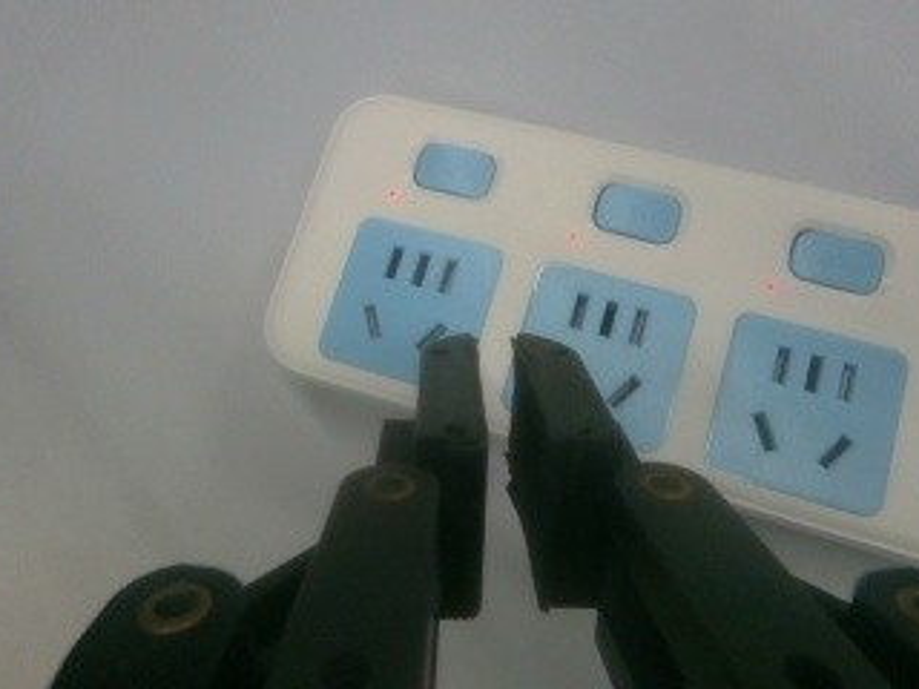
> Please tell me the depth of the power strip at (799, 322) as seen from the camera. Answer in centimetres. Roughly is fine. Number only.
13
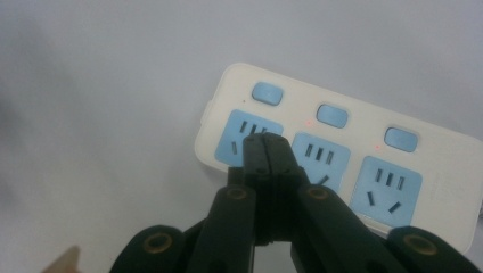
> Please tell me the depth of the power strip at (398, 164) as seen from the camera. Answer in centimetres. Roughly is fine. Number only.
14
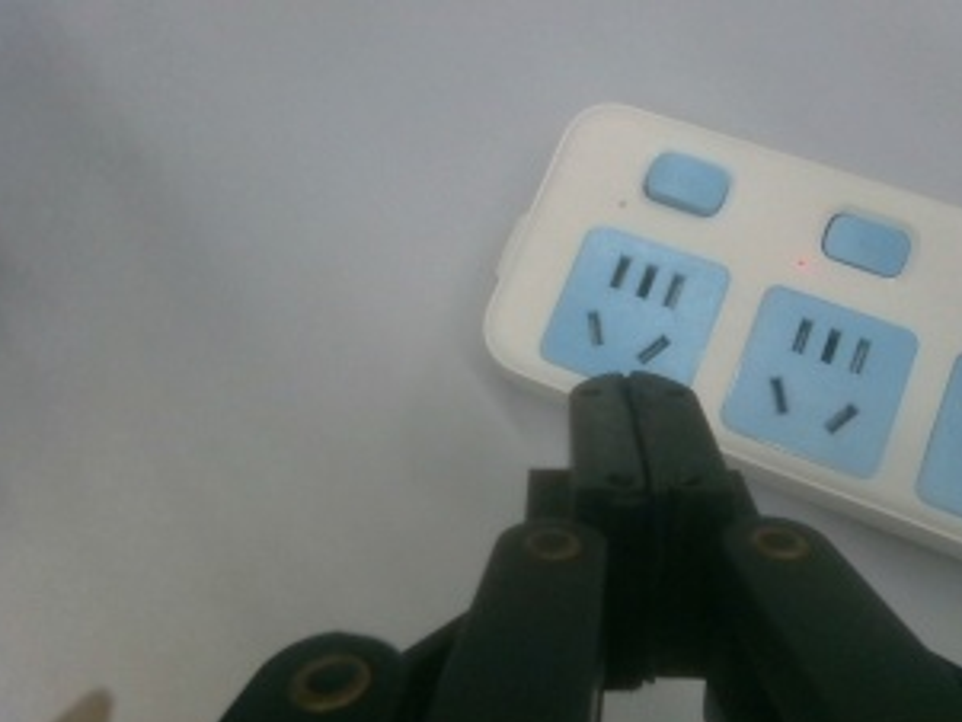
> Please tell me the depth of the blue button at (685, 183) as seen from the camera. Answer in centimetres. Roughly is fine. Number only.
16
